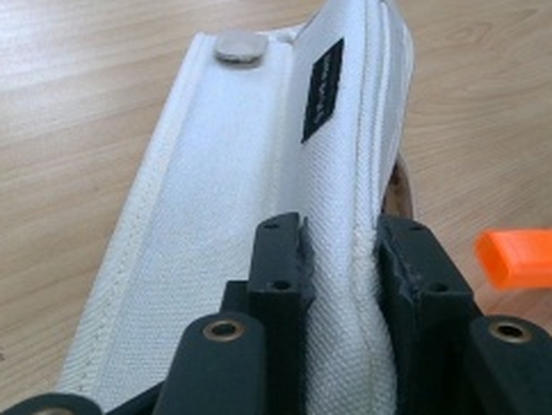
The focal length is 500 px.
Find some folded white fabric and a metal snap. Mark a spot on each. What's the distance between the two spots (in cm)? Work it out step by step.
Folded white fabric: pixel (224, 254), depth ≈ 19.0 cm
Metal snap: pixel (240, 44), depth ≈ 25.8 cm
Offset in the image plane ≈ 11.1 cm
Depth offset = 25.8 − 19.0 = 6.8 cm
Straight-line distance = √(offset in the image plane² + depth offset²) = √(11.1² + 6.8²) = 13.0 cm
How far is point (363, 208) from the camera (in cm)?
11.5
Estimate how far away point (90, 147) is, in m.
0.222
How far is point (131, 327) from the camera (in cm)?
17.2
